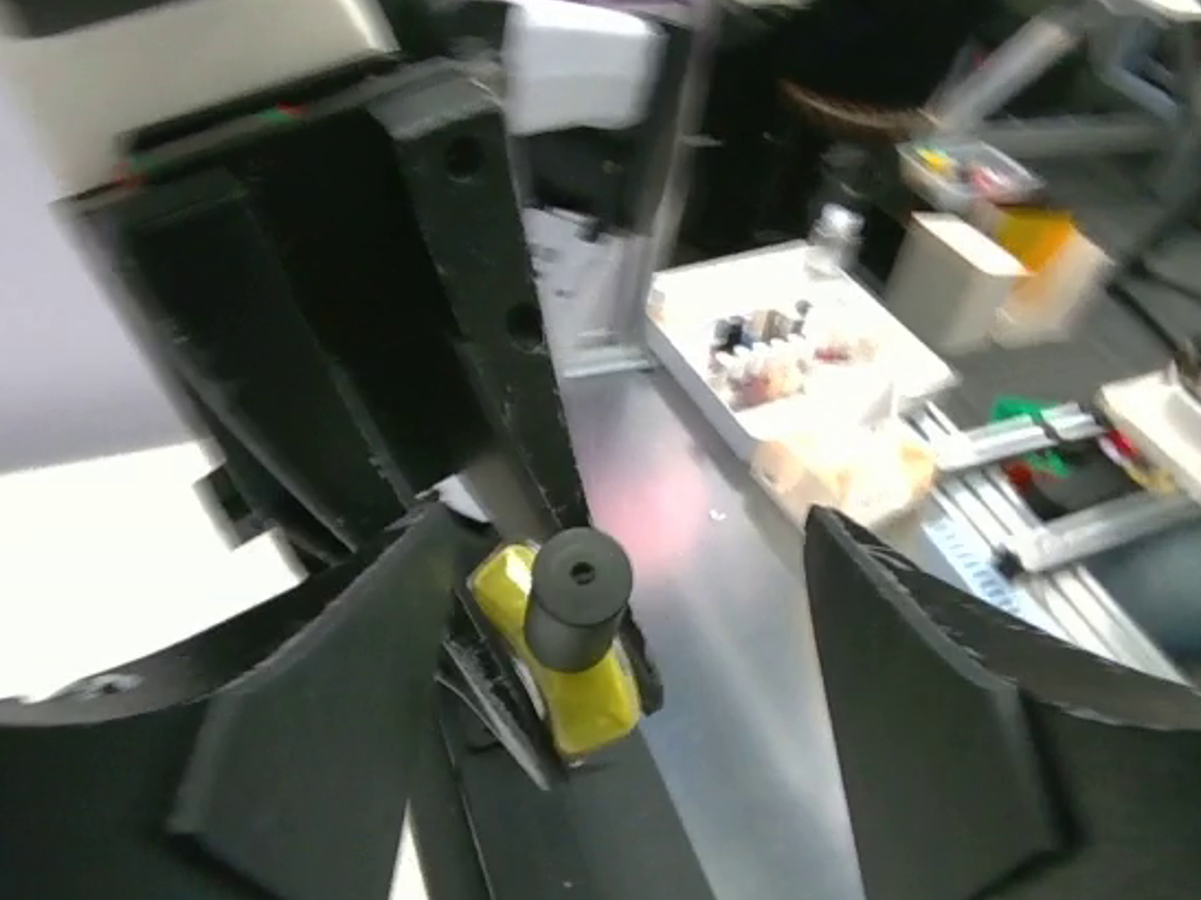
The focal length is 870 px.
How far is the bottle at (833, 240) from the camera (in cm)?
97.9
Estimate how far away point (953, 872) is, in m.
0.08
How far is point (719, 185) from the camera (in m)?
2.21
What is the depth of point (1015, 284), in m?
2.47
